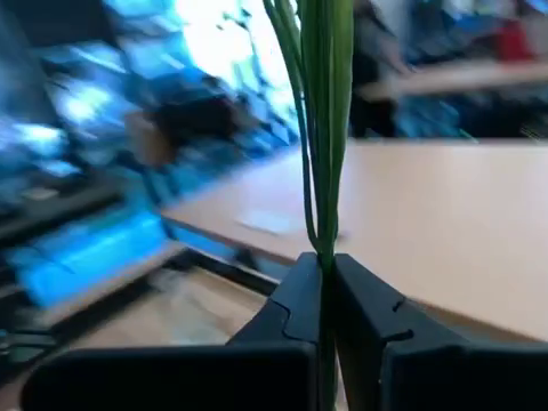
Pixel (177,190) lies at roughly 291.6 centimeters from the camera.
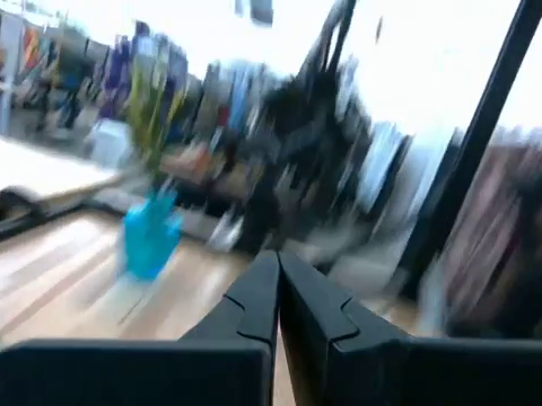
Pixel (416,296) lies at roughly 79.5 centimeters from the camera.
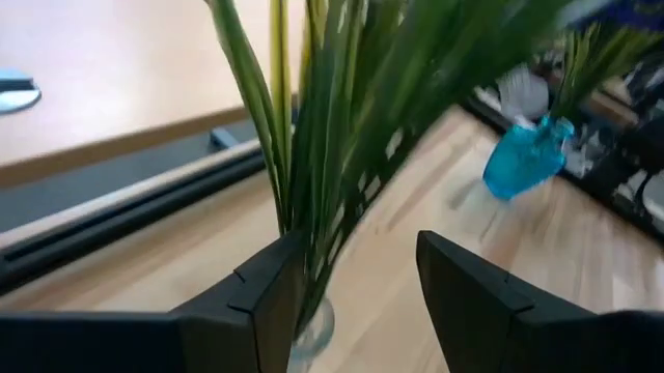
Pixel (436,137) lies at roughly 57.7 centimeters from the camera.
